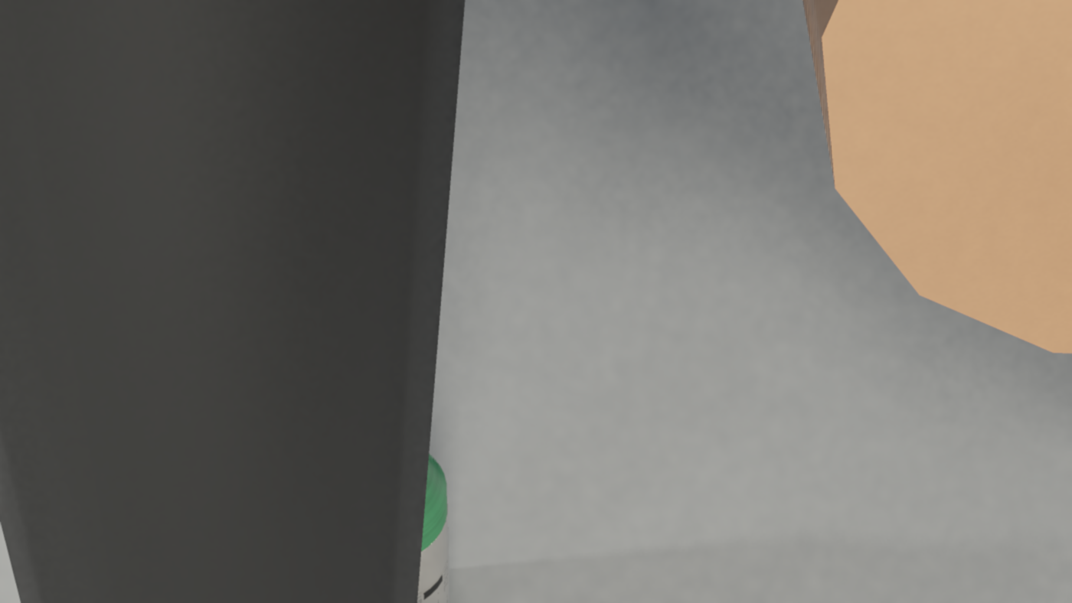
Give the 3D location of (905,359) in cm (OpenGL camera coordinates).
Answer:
(19.0, -3.0, -73.5)

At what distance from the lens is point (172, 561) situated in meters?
0.237

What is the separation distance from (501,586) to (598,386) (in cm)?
13.0

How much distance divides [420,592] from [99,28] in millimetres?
421

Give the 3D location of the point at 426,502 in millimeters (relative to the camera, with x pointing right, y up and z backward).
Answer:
(-41, -75, -535)

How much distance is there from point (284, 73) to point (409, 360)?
0.233 ft

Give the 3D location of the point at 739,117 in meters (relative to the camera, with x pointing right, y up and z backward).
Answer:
(0.126, 0.114, -0.885)

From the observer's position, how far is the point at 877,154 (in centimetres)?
18.6

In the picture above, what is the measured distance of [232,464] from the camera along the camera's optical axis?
0.726 ft

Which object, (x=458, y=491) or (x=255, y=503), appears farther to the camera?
(x=458, y=491)

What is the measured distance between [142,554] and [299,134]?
0.293 feet

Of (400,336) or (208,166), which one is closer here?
(208,166)

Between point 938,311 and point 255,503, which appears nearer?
point 255,503

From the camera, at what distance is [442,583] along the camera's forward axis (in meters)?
0.574

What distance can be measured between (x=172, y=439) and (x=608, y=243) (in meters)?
0.590

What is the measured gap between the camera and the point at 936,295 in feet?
0.665

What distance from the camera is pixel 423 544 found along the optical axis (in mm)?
542

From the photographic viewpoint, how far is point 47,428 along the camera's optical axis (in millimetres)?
220

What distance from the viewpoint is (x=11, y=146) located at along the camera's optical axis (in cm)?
18.0

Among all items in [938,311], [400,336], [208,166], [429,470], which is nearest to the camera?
[208,166]

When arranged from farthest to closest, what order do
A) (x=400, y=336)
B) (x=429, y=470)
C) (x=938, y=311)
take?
(x=938, y=311) > (x=429, y=470) > (x=400, y=336)

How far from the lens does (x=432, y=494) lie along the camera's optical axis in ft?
1.766
